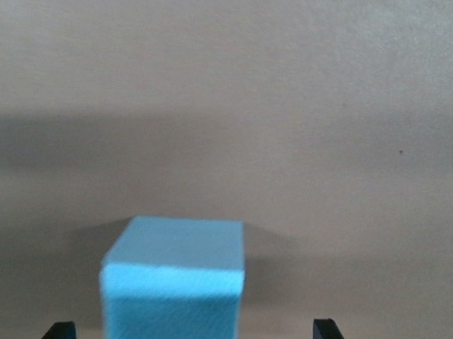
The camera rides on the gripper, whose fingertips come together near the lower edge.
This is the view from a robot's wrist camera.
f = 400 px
Work out how much the end effector should move sideways and vertically to point at the blue block at (x=173, y=308). Answer in a sentence.
Aligning the claw with the blue block at (x=173, y=308) in the gripper's frame takes 0.3 in left and 0.5 in up.
